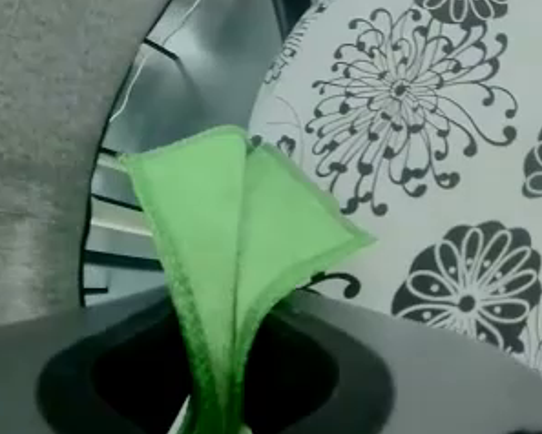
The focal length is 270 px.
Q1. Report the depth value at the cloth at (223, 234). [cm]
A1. 10.2 cm.

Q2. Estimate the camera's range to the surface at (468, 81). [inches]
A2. 5.0 in.

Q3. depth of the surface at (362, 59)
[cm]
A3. 15.0 cm.

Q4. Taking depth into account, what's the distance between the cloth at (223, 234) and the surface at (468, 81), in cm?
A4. 15.2 cm.

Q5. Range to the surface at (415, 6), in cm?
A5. 13.6 cm.

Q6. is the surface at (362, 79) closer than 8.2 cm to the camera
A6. Nope.

